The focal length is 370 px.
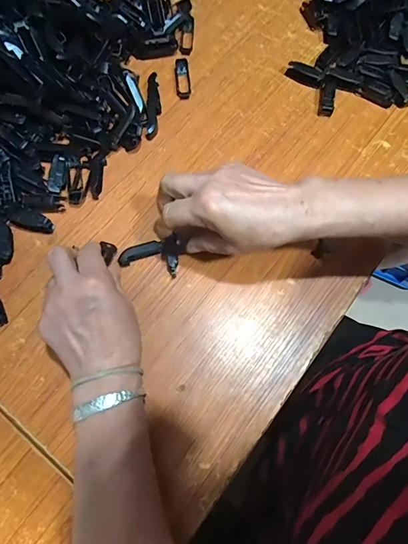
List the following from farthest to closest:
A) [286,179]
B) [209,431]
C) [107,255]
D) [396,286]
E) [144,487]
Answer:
[396,286] → [286,179] → [107,255] → [209,431] → [144,487]

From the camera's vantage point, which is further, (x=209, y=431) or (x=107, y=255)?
(x=107, y=255)

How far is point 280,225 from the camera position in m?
0.312

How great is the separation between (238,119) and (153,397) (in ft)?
1.125

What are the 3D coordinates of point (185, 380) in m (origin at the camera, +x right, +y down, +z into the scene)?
(-0.019, 0.106, 0.366)

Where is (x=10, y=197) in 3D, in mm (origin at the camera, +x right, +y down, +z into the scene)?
(-209, -80, 402)

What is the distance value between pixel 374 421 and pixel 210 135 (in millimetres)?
356

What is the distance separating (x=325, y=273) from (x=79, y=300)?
0.257 m

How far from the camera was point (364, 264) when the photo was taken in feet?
1.323

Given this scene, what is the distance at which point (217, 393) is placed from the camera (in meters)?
0.364

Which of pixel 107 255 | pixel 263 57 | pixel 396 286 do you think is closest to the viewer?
pixel 107 255

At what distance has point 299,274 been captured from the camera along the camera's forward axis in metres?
0.407

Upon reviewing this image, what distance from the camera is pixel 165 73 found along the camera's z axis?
1.611 feet

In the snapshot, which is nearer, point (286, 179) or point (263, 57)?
point (286, 179)

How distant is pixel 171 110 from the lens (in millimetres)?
469

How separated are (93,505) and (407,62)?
580 millimetres

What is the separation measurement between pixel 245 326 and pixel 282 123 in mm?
260

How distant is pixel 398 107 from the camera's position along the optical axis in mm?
465

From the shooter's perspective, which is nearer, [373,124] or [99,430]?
[99,430]

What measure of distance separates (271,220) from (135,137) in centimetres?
21.8

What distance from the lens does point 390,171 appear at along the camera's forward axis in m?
0.438

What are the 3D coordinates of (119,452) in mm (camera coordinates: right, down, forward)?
(-63, 136, 281)

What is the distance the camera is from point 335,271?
1.335 feet
